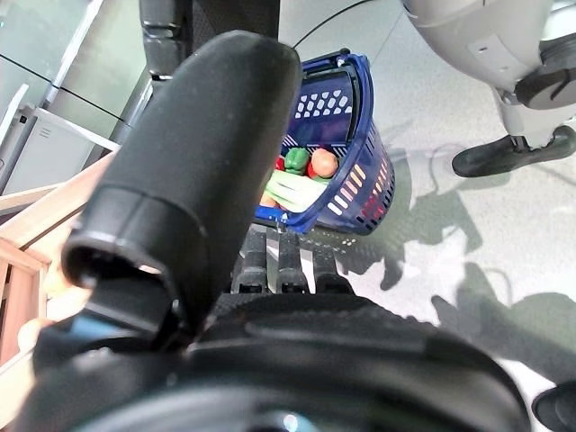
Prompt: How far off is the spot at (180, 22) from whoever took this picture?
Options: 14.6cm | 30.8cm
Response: 14.6cm

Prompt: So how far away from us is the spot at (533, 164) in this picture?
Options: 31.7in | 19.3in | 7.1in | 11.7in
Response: 19.3in

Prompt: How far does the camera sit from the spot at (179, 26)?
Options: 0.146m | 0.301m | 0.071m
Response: 0.146m

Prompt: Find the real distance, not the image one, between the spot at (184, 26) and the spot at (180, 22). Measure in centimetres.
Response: 0.2cm

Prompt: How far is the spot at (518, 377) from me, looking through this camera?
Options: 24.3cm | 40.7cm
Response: 40.7cm

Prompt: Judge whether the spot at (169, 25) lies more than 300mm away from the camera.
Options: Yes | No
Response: No

